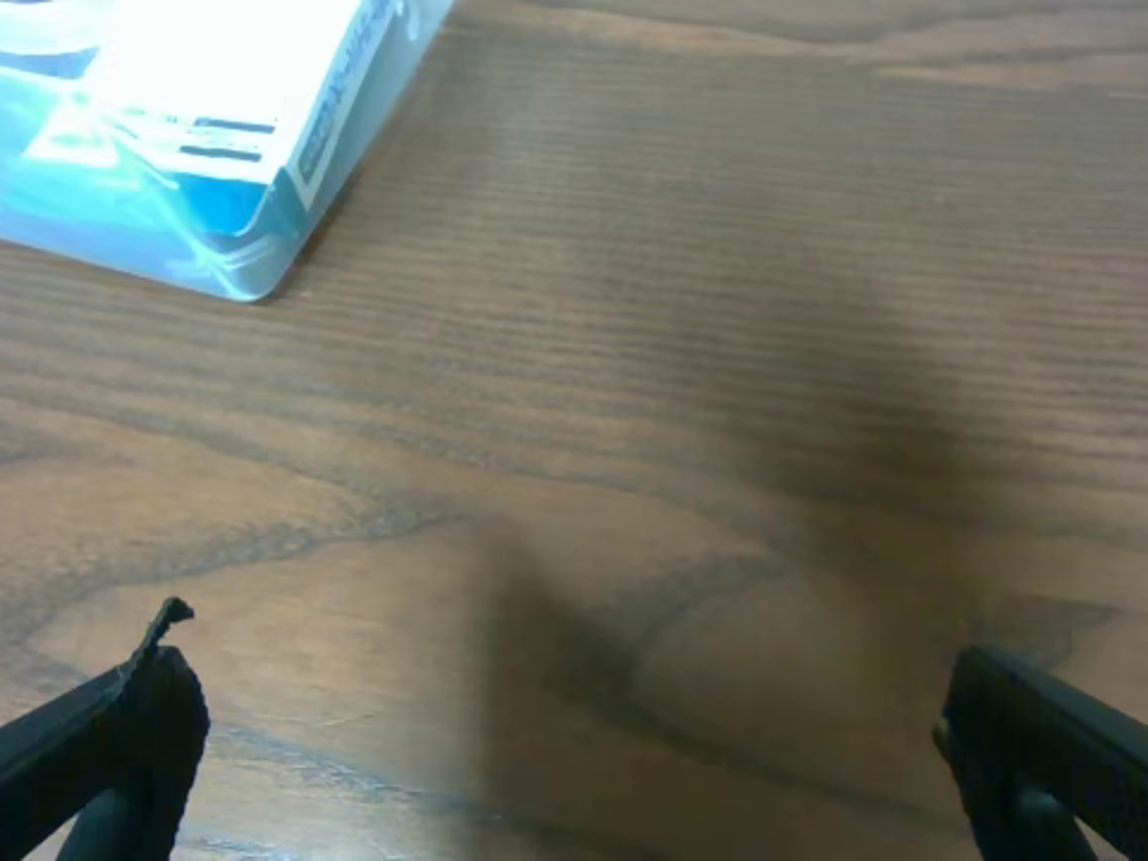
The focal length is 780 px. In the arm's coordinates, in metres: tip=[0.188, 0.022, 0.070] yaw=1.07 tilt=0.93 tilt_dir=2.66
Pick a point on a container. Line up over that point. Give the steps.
Container: at (168, 144)
Going straight down, the gripper lands at: (575, 772)
Error right in the image ≈ -0.112 m
Error up in the image ≈ 0.153 m
Image right, in the arm's axes = (cos(yaw), sin(yaw)) = (cos(1.07), sin(1.07)) = (0.480, 0.877)
Image up, in the arm's axes = (-sin(yaw), cos(yaw)) = (-0.877, 0.480)
Move = error right × image right + error up × image up = -0.112 × (0.480, 0.877) + 0.153 × (-0.877, 0.480) = (-0.188, -0.025) m
New position = tip + move = (0.188, 0.022) + (-0.188, -0.025) = (0.000, -0.003) m
Distance to move = √((-0.188)² + (-0.025)²) = 0.190 m
Lined up to begin with (within 0.02 m)? 0.190 ≥ 0.02, so no
